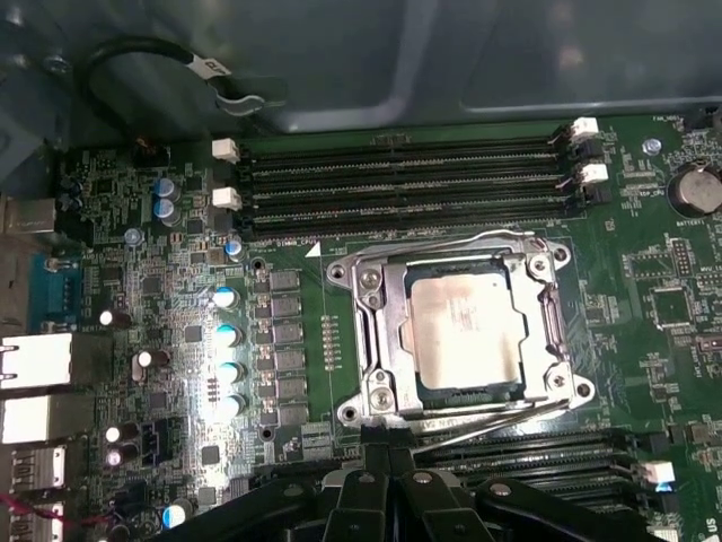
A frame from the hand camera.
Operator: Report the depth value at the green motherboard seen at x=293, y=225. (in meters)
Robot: Maybe 0.18 m.
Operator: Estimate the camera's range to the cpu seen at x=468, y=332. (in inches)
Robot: It's about 7 in away.
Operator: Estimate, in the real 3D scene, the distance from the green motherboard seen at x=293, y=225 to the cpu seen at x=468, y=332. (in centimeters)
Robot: That's roughly 8 cm.
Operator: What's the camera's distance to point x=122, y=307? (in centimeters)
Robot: 18 cm or so.
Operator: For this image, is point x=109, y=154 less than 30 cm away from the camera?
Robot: yes
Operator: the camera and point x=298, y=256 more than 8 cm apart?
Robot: yes
